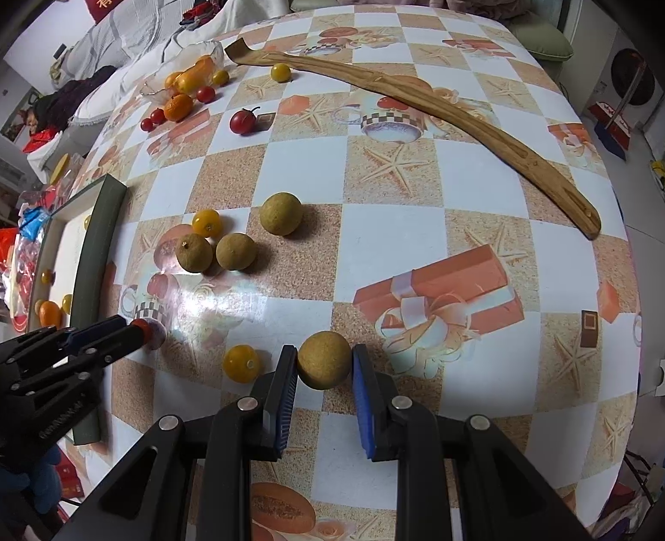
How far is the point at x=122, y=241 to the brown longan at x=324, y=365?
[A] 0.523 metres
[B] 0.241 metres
B
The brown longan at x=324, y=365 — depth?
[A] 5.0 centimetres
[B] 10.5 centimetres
B
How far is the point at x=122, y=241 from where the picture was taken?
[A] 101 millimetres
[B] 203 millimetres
B
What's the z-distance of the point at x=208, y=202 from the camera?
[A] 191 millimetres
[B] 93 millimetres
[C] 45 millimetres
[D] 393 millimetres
A
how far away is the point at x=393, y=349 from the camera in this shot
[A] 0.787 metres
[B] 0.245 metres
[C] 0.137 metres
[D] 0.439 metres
C
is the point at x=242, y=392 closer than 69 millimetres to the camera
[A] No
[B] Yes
A
